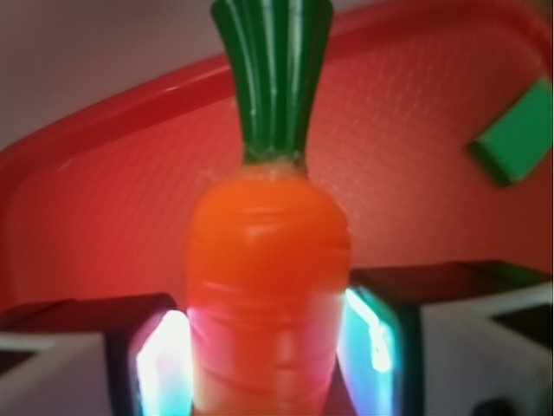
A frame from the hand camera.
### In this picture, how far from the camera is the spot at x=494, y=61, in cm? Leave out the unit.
14.6

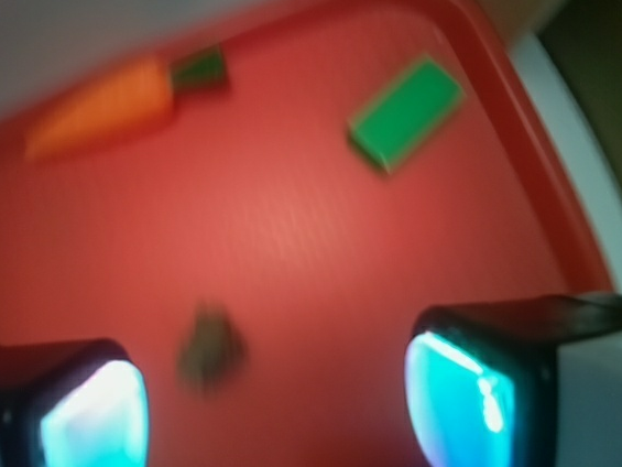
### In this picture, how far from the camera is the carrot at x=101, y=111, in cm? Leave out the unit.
20.5

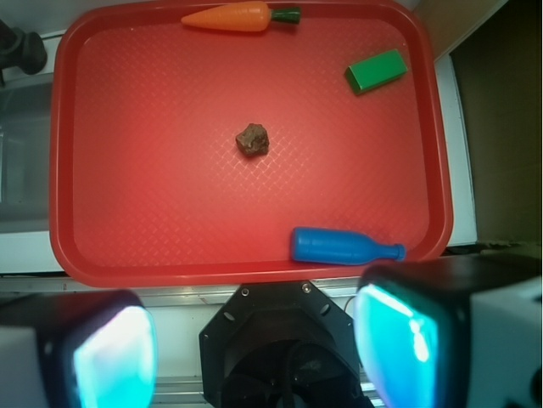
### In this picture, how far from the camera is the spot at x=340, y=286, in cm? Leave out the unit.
29.1

